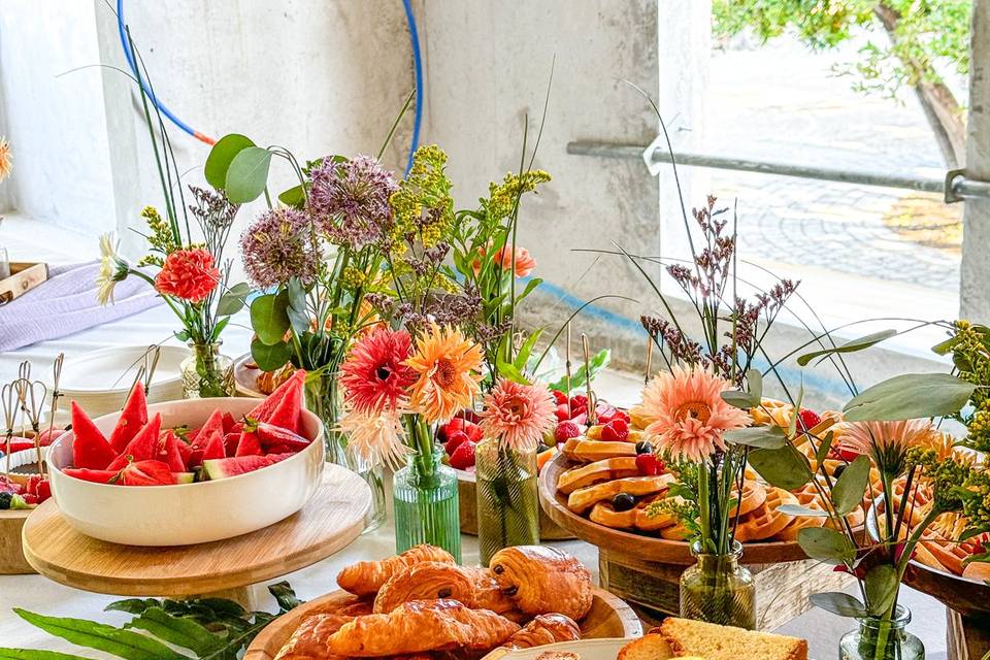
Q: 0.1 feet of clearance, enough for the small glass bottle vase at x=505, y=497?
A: no
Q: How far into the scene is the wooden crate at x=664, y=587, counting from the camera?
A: approximately 6 feet
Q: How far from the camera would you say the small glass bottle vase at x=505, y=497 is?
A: approximately 6 feet
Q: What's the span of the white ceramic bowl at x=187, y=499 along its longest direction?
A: approximately 1 foot
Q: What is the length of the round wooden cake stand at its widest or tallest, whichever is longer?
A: approximately 1 foot
